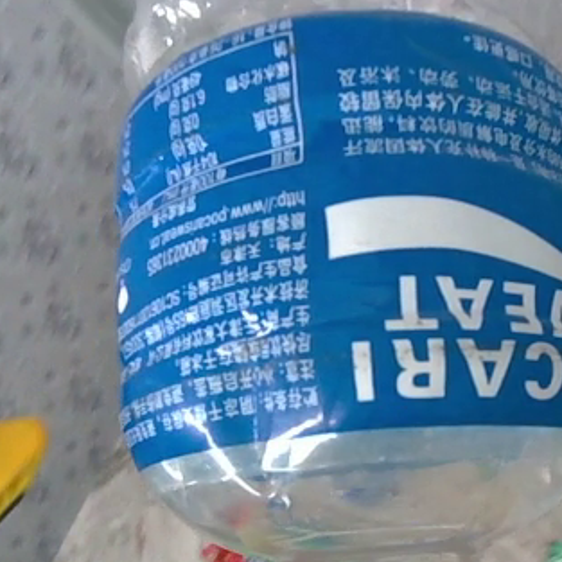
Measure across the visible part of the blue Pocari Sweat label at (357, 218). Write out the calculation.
Actual span ≈ 4.3 cm
Endpoints: (343, 12), (372, 428)
Apparent span = √((372 - 343)² + (428 - 12)²) = 417 px
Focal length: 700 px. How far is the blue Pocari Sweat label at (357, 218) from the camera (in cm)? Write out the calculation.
Depth = focal length · actual span / apparent span = 700 · 4.3 / 417 = 7.2 cm
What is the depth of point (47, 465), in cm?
77.3
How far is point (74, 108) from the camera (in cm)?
73.5
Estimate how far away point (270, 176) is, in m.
0.071
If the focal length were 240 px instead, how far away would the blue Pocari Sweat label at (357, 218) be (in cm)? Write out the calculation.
Depth = focal length · actual span / apparent span = 240 · 4.3 / 417 = 2.5 cm
